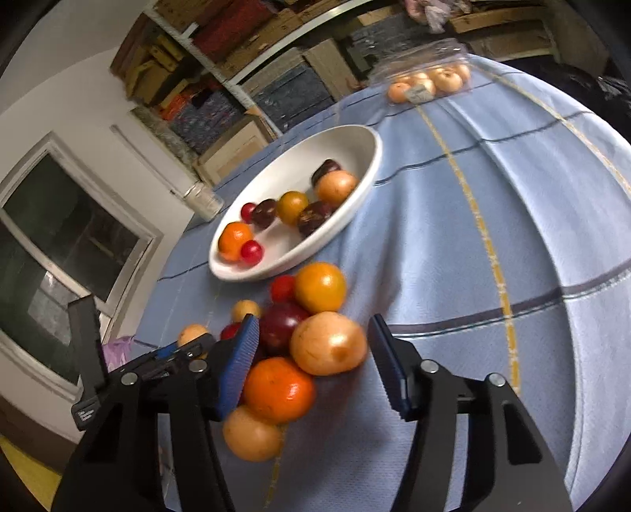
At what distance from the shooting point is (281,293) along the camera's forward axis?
18.9cm

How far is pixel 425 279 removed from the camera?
146mm

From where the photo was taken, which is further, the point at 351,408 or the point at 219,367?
the point at 351,408

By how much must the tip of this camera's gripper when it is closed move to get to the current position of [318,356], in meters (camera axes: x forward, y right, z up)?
(-0.003, 0.003, -0.017)

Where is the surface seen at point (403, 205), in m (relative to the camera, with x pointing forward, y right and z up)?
(0.195, 0.079, 0.046)

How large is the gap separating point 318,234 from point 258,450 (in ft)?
0.538

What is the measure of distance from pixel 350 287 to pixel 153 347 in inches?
15.20

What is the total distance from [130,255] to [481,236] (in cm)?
160.4

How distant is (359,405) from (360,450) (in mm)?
29

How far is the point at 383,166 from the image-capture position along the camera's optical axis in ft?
0.808

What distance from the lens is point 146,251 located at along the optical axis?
125.7cm

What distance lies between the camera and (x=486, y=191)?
0.149 m

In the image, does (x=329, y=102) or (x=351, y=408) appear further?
(x=329, y=102)

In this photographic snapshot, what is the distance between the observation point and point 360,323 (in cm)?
15.9

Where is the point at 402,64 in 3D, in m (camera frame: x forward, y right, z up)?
(0.292, 0.156, 0.334)

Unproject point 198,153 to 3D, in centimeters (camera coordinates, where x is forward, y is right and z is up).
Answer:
(154.5, -84.4, 79.1)

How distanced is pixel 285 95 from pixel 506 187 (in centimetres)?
134.3

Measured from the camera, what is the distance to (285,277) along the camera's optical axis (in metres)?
0.197

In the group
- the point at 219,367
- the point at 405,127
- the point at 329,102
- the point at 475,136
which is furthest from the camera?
the point at 329,102

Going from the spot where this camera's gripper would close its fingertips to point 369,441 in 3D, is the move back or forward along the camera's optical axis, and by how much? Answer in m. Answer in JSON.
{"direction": "back", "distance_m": 0.025}

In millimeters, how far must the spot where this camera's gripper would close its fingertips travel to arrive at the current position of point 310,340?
8

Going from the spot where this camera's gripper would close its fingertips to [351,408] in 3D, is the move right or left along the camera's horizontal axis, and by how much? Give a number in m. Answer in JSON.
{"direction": "right", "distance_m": 0.023}

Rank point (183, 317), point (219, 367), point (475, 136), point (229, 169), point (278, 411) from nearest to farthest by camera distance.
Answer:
point (219, 367), point (278, 411), point (475, 136), point (183, 317), point (229, 169)

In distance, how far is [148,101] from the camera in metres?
1.141

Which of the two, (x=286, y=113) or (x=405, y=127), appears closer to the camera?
(x=405, y=127)

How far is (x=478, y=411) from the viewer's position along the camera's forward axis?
5.1cm

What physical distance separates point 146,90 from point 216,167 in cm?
85.0
